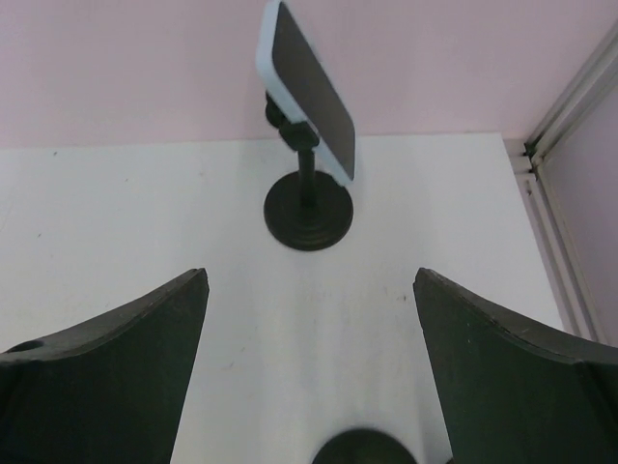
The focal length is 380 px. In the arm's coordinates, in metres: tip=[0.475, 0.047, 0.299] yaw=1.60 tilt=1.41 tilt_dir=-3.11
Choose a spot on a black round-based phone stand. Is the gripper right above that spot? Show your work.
Black round-based phone stand: at (361, 445)
Where the gripper would land: (319, 385)
Gap right in the image ≈ 0.039 m
Gap up in the image ≈ -0.055 m
Image right, in the arm's axes = (cos(yaw), sin(yaw)) = (cos(1.60), sin(1.60)) = (-0.029, 1.000)
Image up, in the arm's axes = (-sin(yaw), cos(yaw)) = (-1.000, -0.029)
Move = gap right × image right + gap up × image up = 0.039 × (-0.029, 1.000) + (-0.055) × (-1.000, -0.029) = (0.054, 0.041) m
New position = tip + move = (0.475, 0.047) + (0.054, 0.041) = (0.529, 0.088) m
Length of the move = √(0.054² + 0.041²) = 0.068 m
Lined up (within 0.02 m)? 0.068 ≥ 0.02, so no
